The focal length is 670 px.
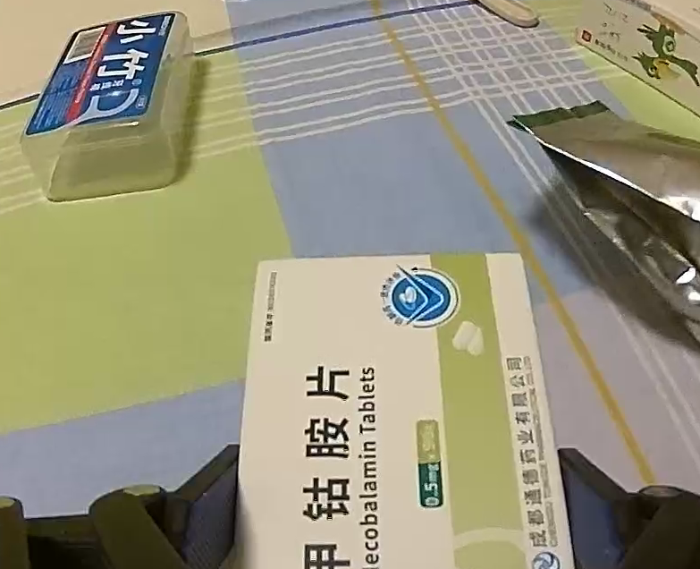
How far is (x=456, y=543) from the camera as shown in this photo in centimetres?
12.4

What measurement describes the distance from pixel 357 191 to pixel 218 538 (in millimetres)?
136

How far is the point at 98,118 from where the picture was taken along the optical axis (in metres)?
0.214

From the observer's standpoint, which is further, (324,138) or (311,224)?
(324,138)

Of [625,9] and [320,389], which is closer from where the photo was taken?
[320,389]

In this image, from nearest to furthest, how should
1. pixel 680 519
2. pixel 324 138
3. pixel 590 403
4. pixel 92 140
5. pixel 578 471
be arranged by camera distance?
1. pixel 680 519
2. pixel 578 471
3. pixel 590 403
4. pixel 92 140
5. pixel 324 138

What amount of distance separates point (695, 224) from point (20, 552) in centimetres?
16.3

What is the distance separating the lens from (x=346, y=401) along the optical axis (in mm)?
144

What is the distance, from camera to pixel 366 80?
0.865ft

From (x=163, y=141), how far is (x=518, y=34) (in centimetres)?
16.6

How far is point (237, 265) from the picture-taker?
20.9cm

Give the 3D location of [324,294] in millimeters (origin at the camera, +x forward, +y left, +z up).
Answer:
(162, 6, -2)

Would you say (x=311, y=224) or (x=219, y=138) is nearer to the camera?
(x=311, y=224)

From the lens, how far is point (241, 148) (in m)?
0.242

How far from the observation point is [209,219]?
0.728 feet

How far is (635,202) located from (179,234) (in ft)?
0.470

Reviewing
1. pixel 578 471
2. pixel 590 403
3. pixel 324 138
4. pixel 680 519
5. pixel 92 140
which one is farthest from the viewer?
pixel 324 138

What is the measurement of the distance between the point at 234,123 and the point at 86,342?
10.4cm

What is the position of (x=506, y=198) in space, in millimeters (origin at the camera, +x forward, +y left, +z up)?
(220, -53, 29)

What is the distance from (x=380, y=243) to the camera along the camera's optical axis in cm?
21.1

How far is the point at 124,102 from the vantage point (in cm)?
21.8

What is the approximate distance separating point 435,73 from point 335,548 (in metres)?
0.201

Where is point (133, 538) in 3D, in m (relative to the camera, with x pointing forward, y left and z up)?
(0.084, 0.031, -0.035)
